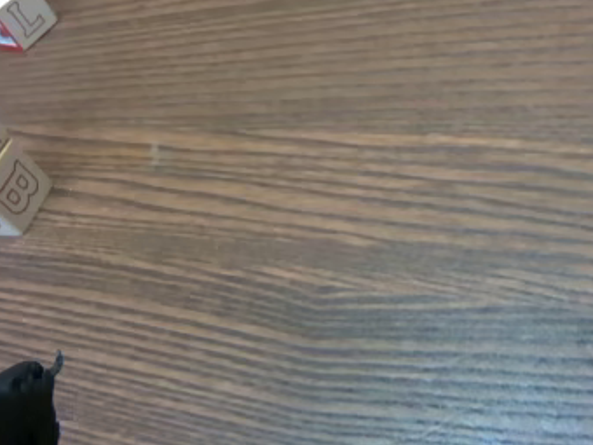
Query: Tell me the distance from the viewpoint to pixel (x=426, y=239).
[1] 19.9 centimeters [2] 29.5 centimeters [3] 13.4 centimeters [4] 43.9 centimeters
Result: [1] 19.9 centimeters
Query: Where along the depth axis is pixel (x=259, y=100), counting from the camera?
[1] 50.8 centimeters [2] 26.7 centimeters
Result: [2] 26.7 centimeters
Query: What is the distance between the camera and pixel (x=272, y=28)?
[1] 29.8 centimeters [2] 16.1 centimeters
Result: [1] 29.8 centimeters
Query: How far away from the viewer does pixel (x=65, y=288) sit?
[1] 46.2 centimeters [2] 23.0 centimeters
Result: [2] 23.0 centimeters
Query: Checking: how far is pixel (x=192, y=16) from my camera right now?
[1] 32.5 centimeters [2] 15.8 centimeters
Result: [1] 32.5 centimeters
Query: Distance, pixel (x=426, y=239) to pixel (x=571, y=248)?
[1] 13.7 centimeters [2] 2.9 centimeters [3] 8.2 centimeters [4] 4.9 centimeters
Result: [4] 4.9 centimeters
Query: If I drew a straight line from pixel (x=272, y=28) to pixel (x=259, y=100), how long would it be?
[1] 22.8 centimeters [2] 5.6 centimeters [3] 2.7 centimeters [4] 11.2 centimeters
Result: [2] 5.6 centimeters
